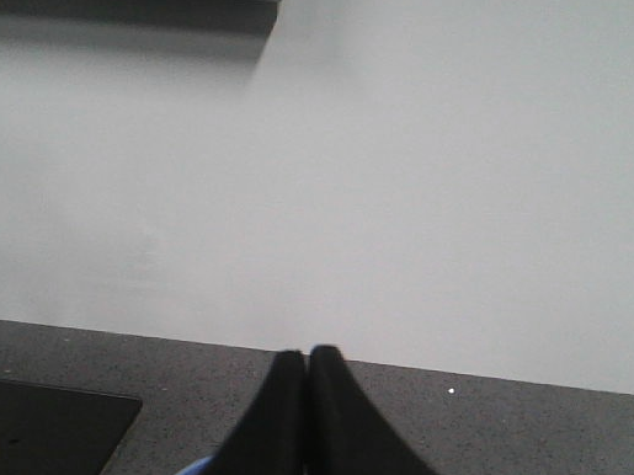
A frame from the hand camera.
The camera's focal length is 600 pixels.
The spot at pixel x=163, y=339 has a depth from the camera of 58 cm.
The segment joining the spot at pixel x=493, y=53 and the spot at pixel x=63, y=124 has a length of 37 cm.
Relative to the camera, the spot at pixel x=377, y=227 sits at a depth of 54 cm.
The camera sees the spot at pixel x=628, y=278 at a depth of 53 cm.
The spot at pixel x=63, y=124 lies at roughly 53 cm from the camera.
